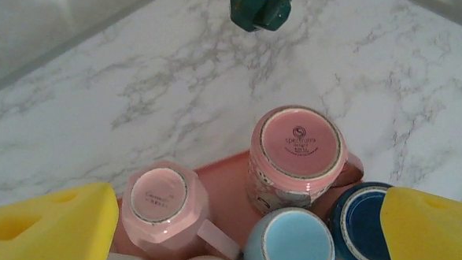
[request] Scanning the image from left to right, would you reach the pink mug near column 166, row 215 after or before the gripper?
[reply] Before
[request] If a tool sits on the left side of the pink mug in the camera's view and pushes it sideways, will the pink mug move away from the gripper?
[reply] No
